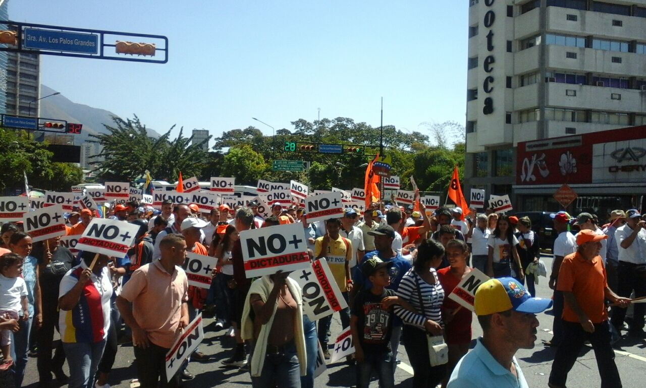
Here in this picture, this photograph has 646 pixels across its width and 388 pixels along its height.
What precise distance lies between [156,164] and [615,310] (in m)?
49.2

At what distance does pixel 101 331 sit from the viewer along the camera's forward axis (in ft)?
16.8

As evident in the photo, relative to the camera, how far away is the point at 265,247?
4852 mm

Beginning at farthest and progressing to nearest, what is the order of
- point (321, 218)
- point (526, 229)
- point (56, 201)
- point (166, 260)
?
point (56, 201) → point (526, 229) → point (321, 218) → point (166, 260)

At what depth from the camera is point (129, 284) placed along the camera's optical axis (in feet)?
16.0

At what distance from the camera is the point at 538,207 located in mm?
39031

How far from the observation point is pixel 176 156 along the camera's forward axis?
5497cm

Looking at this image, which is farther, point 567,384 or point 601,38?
point 601,38

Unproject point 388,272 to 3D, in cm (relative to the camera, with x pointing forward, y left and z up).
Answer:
(501, -55, -66)

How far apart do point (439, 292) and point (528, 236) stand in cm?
608

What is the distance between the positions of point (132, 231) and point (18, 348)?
60.9 inches

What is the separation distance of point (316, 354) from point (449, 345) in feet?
3.95

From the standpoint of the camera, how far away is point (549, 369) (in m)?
7.04

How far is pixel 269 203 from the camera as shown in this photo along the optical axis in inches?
679

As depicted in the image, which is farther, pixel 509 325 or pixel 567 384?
pixel 567 384

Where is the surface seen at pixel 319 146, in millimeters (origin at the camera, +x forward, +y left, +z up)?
(41812, 230, 3339)

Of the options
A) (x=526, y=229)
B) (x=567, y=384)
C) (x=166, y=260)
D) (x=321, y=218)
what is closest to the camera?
(x=166, y=260)

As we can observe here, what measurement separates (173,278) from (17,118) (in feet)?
140

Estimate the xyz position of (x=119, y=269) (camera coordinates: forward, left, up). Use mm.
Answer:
(6445, 2193, -814)

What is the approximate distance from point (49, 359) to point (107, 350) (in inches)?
31.1

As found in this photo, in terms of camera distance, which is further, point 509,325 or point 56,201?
point 56,201

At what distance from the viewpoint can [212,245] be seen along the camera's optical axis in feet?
28.3

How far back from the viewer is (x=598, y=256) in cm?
579
